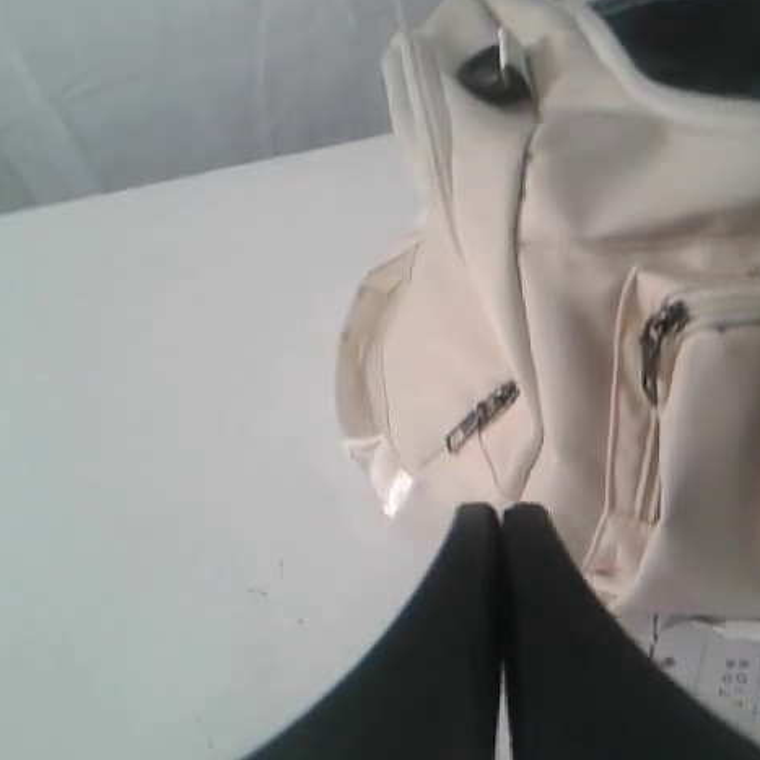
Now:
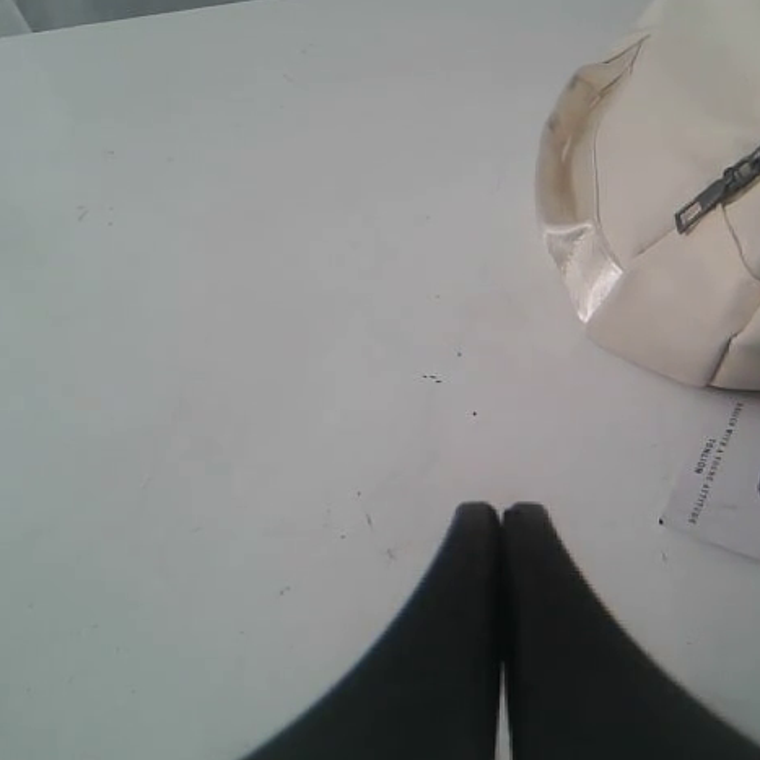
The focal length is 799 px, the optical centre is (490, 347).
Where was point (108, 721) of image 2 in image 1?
out of view
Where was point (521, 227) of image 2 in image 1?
[331, 421]
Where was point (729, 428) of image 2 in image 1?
hidden
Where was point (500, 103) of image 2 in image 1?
[303, 292]
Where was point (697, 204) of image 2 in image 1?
[460, 430]
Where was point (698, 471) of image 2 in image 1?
hidden
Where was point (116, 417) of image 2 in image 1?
out of view
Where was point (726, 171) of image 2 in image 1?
[478, 405]
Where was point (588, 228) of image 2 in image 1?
[382, 441]
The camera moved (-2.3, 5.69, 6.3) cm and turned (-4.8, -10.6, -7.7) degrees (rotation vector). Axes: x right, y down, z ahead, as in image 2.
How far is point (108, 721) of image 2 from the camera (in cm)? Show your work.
Same point in image 1: out of view, so can't triangulate
Depth by eye ≈ 23.4 cm
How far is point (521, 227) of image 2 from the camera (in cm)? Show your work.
Same point in image 1: (331, 421)
Lens distortion: small
With the camera's turn undone = (331, 421) rotated by (4.8, 10.6, 7.7) degrees = (477, 341)
Parallax in y = 341 - 227 = 114 px
Pixels from centre = 341 - 347 = -6 px
Depth = (focal length * move down - pixels from centre * move ahead) / parallax = (799 * 5.69 - (-6) * 6.3) / 114 = (4546.31 - (-37.8)) / 114 = 4584.11 / 114 = 40.2 cm
